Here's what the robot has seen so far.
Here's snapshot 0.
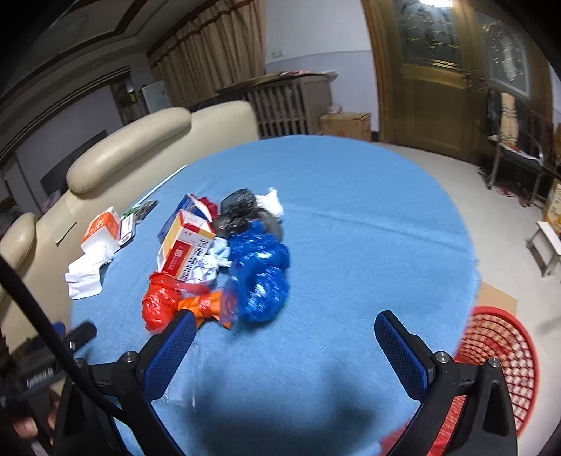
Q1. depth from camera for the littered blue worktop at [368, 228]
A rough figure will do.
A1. 29 cm

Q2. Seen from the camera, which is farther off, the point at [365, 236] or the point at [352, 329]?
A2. the point at [365, 236]

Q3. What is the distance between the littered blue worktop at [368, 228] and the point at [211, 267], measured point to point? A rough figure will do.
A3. 22 cm

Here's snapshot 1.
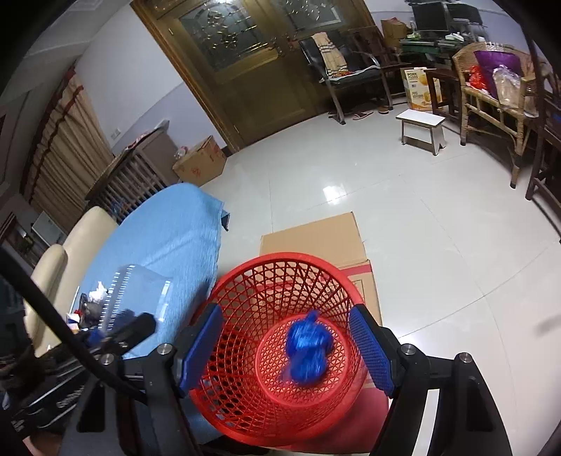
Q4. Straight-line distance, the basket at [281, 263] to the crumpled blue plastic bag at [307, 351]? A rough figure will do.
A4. 13 cm

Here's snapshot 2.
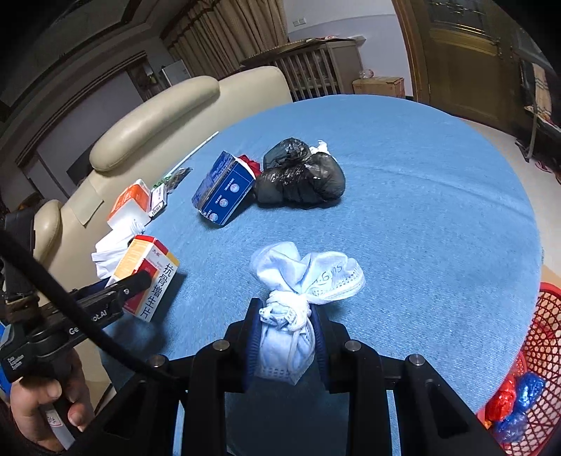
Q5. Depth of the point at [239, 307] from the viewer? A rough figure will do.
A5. 20 cm

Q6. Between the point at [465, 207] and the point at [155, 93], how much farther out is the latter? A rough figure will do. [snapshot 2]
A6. 282 cm

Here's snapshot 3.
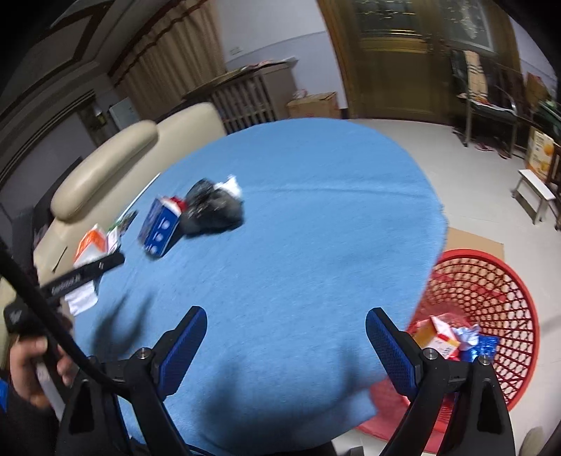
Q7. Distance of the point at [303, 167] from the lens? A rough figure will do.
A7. 38 cm

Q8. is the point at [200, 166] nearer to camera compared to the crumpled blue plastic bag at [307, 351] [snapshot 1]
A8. no

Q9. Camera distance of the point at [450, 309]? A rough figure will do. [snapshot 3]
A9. 28 cm

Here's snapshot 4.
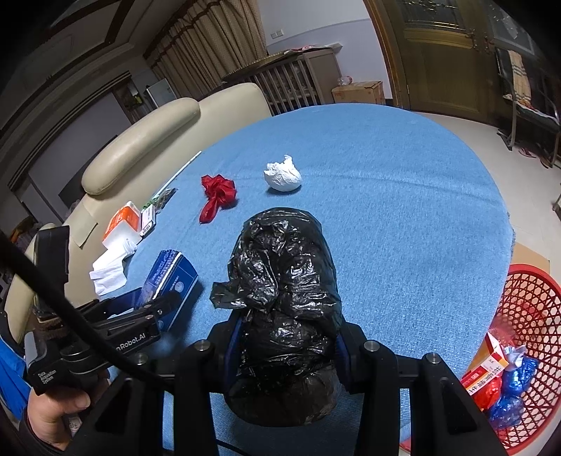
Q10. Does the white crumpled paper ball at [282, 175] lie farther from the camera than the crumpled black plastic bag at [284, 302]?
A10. yes

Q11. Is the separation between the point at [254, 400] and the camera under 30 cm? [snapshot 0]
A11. yes

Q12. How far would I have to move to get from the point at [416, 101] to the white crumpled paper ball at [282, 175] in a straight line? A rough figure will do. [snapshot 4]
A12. 248 cm

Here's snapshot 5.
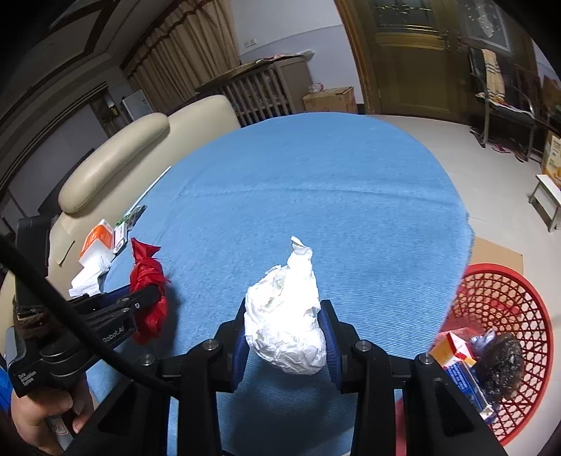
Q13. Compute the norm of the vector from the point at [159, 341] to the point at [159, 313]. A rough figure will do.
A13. 6 cm

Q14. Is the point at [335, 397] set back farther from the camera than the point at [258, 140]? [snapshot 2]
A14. no

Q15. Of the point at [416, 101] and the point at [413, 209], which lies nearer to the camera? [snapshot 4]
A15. the point at [413, 209]

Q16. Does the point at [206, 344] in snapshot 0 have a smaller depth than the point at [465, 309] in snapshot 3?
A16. yes

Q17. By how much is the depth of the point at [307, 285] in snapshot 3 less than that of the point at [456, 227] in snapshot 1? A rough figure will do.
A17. 50 cm

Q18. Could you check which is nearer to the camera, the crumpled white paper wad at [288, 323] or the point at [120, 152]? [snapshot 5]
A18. the crumpled white paper wad at [288, 323]

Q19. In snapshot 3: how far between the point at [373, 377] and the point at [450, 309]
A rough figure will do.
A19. 25 cm

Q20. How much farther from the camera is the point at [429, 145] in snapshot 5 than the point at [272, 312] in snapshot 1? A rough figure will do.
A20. 97 cm

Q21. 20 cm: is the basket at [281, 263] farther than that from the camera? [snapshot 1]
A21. yes

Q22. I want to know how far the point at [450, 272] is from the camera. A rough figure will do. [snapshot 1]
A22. 64 cm

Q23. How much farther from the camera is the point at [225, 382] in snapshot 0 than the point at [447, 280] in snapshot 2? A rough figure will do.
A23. 3 cm

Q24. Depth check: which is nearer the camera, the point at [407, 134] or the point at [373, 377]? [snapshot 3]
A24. the point at [373, 377]

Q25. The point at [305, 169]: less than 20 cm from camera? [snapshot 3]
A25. no

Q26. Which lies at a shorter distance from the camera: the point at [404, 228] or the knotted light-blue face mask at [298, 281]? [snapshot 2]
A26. the knotted light-blue face mask at [298, 281]

